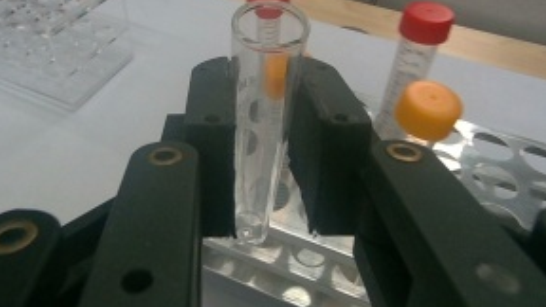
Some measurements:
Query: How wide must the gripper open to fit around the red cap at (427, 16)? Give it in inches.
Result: 0.8
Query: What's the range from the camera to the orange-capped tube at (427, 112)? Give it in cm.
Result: 14.0
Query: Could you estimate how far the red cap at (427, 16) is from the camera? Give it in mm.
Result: 175
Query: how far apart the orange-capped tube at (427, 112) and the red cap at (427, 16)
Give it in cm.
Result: 5.5
